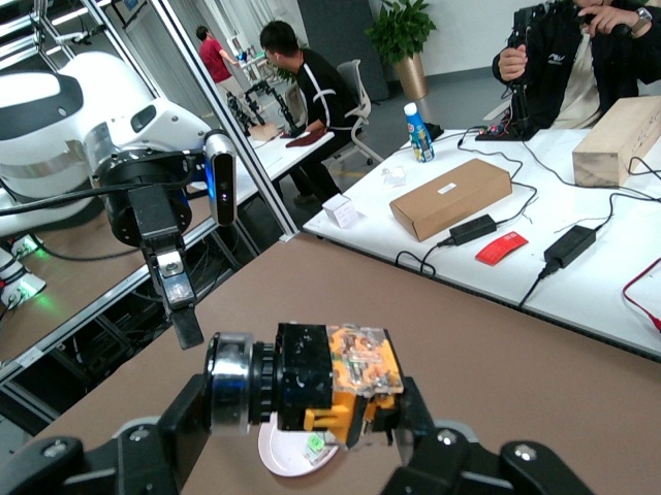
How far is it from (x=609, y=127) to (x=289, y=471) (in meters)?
1.041

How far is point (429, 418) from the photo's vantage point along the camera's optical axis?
0.403 feet

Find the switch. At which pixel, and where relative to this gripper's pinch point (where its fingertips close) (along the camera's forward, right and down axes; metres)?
(331, 383), offset (-0.031, 0.010, -0.015)

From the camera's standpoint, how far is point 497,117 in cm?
152.6

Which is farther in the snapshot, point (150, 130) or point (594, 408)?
point (594, 408)

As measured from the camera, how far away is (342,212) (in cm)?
126.7

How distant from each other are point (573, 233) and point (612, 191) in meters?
0.187

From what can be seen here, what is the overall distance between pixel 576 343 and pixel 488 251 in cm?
30.0

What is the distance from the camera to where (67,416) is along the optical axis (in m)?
1.072

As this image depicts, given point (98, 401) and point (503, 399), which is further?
point (98, 401)

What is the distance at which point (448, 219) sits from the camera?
1.046 meters

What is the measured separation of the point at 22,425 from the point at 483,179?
1.903 meters

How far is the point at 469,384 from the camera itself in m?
0.688

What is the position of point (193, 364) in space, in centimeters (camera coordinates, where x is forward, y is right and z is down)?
(103.0, -36.0, 29.9)

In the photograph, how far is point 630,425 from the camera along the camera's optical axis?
1.793 ft

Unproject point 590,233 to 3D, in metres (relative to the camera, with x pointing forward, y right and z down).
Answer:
(0.816, 0.529, -0.032)

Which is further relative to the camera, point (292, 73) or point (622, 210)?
point (292, 73)

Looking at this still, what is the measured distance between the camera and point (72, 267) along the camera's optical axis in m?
2.034
